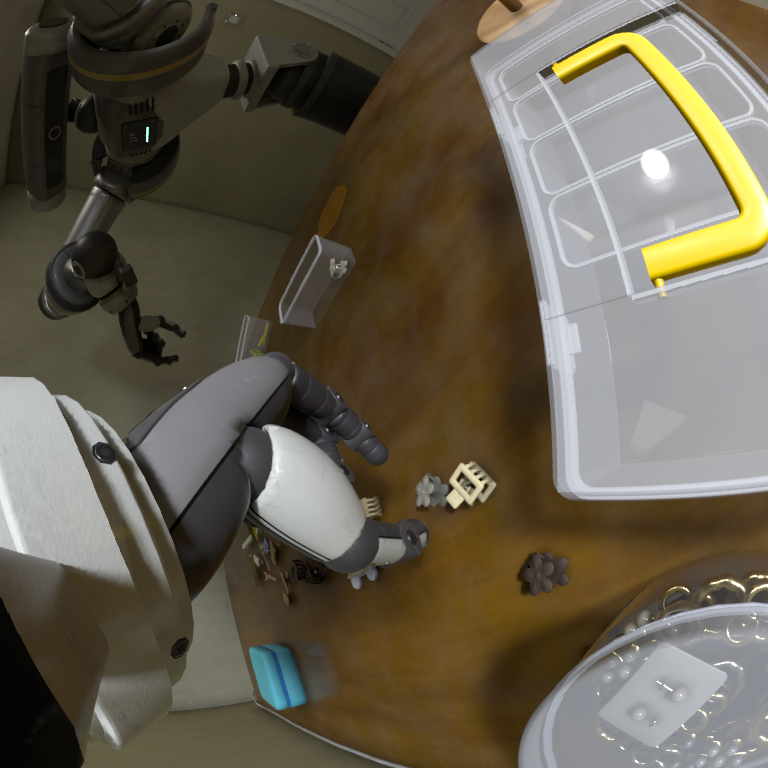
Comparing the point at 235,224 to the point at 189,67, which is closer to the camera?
the point at 189,67

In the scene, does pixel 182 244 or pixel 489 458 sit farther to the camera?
pixel 182 244

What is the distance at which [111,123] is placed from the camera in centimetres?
29.9

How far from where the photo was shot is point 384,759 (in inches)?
8.16

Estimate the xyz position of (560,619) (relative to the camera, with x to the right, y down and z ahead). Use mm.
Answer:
(89, 119, 133)

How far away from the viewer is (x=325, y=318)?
1.232ft

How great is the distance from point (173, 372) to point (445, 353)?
1274mm

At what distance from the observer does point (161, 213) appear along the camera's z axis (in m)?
1.801

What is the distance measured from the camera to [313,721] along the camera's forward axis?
0.328 meters

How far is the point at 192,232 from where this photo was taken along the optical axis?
1840 mm

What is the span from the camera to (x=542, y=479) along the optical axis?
0.158 meters

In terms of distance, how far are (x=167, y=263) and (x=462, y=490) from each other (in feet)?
6.359

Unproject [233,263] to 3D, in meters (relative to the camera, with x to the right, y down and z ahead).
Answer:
(-0.886, -0.710, 1.847)

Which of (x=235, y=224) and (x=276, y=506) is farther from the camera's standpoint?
(x=235, y=224)

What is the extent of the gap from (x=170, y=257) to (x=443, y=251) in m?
1.907

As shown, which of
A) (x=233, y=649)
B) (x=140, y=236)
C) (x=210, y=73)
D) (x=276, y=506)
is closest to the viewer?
(x=276, y=506)

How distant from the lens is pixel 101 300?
1.225 ft

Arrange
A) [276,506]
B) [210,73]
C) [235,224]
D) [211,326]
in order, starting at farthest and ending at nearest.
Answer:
[235,224] → [211,326] → [210,73] → [276,506]

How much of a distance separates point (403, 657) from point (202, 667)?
80.9 cm

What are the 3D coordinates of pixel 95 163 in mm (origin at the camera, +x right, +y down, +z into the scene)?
(-554, -423, 411)

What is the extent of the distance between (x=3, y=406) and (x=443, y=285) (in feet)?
0.772

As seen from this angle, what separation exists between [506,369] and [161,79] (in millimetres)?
496

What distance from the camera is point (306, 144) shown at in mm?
1957
